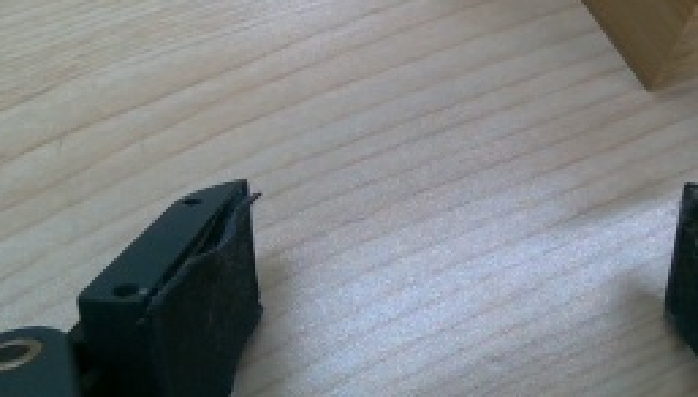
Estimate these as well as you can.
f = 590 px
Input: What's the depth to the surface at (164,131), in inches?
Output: 5.1 inches
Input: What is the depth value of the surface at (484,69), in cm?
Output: 12.9 centimeters
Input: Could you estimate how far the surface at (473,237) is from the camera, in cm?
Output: 11.0 centimeters
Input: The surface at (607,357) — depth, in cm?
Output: 9.7 centimeters
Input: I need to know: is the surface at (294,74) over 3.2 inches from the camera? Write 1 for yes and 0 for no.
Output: 1
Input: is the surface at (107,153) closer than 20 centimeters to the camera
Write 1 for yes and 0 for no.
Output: 1
